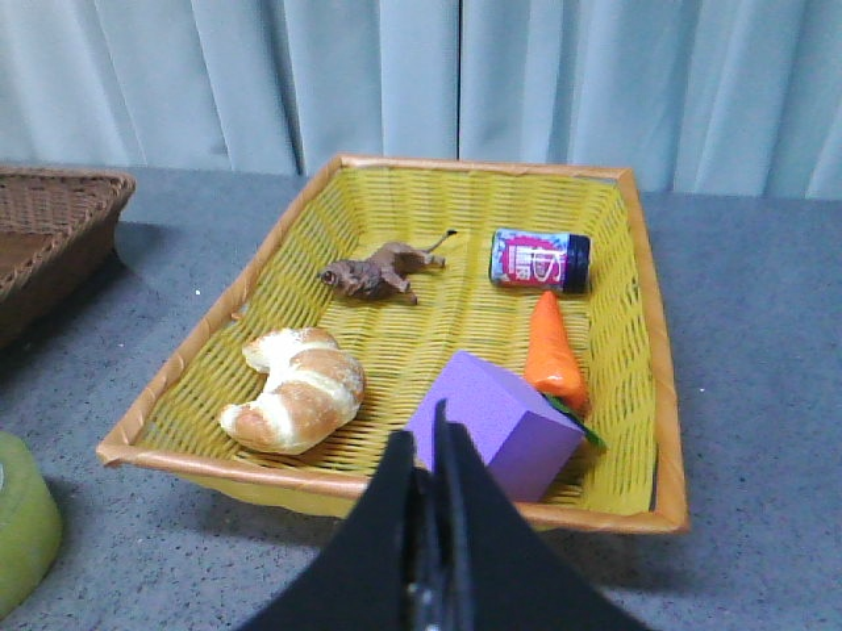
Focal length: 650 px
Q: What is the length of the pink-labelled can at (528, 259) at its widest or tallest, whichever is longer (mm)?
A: 77 mm
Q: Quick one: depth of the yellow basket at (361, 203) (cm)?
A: 62.6 cm
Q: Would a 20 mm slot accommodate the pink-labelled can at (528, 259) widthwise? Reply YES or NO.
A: NO
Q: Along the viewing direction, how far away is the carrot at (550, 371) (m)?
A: 0.406 m
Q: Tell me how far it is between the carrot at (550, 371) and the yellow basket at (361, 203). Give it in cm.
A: 29.5 cm
